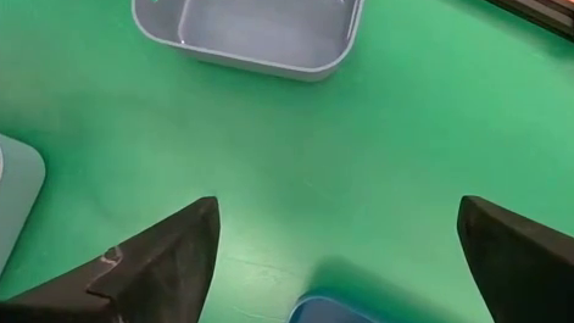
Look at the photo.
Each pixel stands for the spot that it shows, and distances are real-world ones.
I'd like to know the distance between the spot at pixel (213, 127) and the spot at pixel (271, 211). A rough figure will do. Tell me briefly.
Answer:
Straight line: 8 cm.
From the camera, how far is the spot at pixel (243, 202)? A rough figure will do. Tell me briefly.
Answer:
It's about 32 cm away.
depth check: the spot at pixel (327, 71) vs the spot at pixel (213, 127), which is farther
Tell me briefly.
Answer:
The spot at pixel (213, 127), it's more distant.
